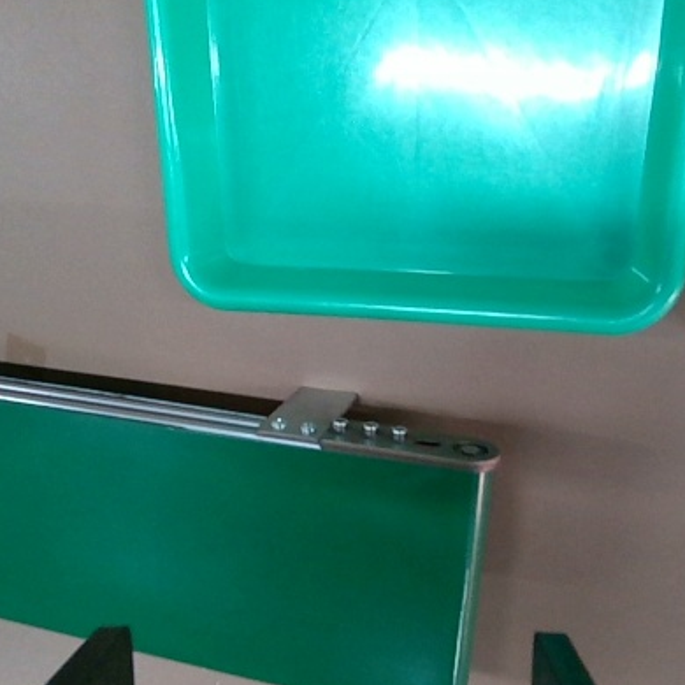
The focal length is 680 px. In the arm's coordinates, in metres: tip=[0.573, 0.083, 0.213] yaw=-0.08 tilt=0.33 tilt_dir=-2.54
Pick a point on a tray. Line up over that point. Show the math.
Tray: pixel (404, 148)
Where the gripper would land: (463, 387)
Gap right in the image ≈ -0.031 m
Gap up in the image ≈ 0.120 m
Image right, in the arm's axes = (cos(yaw), sin(yaw)) = (cos(-0.08), sin(-0.08)) = (0.997, -0.080)
Image up, in the arm's axes = (-sin(yaw), cos(yaw)) = (0.080, 0.997)
Move = gap right · image right + gap up · image up = -0.031 · (0.997, -0.080) + 0.120 · (0.080, 0.997) = (-0.021, 0.122) m
Target = tip + move = (0.573, 0.083) + (-0.021, 0.122) = (0.552, 0.205) m
Distance to move = √((-0.021)² + 0.122²) = 0.124 m
Already lined up (within 0.02 m)? 0.124 ≥ 0.02, so no
